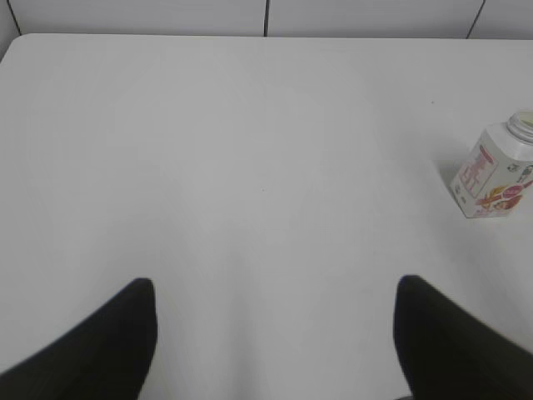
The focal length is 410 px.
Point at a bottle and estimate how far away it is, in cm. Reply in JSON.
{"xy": [489, 185], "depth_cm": 37.1}
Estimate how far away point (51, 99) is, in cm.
50.1
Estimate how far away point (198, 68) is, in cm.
56.2
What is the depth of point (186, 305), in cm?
32.9
